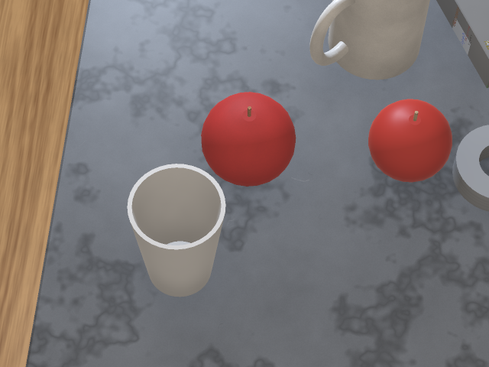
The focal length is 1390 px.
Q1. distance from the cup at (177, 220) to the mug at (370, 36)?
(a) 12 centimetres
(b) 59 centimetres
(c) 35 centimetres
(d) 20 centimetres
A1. (d)

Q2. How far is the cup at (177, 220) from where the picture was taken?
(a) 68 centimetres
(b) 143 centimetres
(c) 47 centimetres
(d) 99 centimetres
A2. (d)

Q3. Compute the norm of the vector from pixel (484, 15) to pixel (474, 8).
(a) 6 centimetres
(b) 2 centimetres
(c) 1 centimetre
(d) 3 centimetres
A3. (c)

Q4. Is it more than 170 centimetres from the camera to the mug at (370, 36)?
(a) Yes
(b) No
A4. (b)

